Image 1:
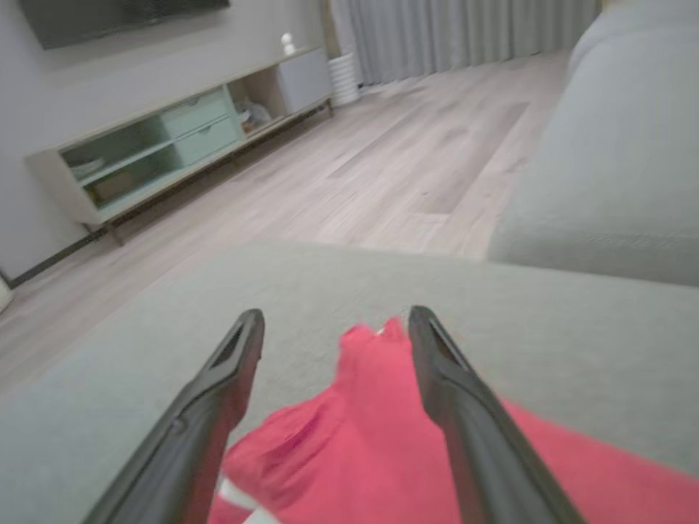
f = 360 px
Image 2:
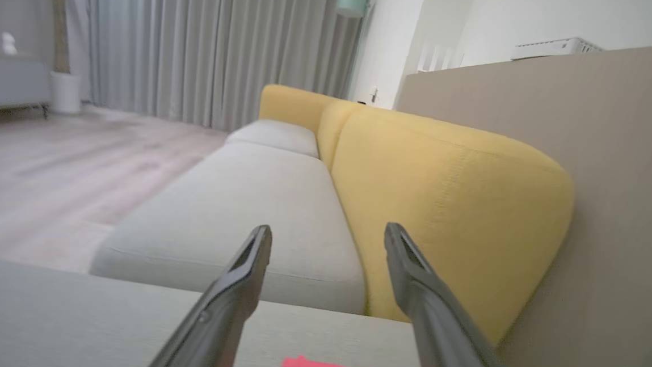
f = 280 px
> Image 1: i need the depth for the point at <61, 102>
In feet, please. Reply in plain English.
That's 5.7 feet.
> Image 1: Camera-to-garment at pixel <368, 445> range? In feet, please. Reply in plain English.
Looks like 0.5 feet.
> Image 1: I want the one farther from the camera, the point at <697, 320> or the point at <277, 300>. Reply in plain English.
The point at <277, 300>, by depth.
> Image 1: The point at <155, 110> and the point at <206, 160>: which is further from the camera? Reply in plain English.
The point at <206, 160> lies farther out.
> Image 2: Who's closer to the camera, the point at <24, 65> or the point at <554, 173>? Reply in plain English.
Going with the point at <554, 173>.
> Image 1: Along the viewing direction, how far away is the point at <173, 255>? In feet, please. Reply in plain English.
I'd say 4.9 feet.
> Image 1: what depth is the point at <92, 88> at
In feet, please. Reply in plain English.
I'd estimate 6.0 feet.
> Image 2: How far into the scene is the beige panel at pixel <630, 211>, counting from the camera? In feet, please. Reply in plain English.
The beige panel at pixel <630, 211> sits about 1.4 feet away.
